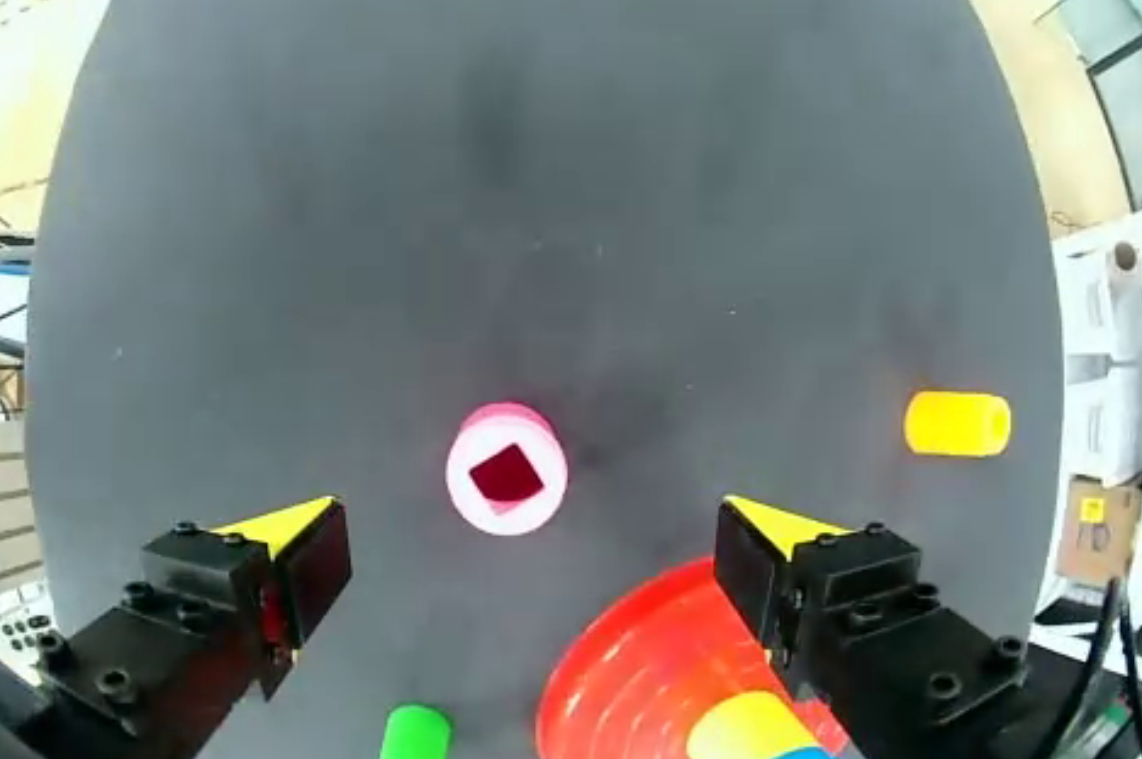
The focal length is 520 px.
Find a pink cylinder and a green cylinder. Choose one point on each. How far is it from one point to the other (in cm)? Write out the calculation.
Pink cylinder: at (507, 470), depth: about 14.2 cm
Green cylinder: at (415, 750), depth: about 14.7 cm
Difference across the image: about 13.3 cm
Depth difference = 14.7 - 14.2 = 0.5 cm
Straight-line distance = sqrt(difference across the image^2 + depth difference^2) = sqrt(13.3^2 + 0.5^2) = 13.3 cm
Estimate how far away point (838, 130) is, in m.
0.223
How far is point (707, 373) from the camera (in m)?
0.203
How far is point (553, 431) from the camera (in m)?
0.195
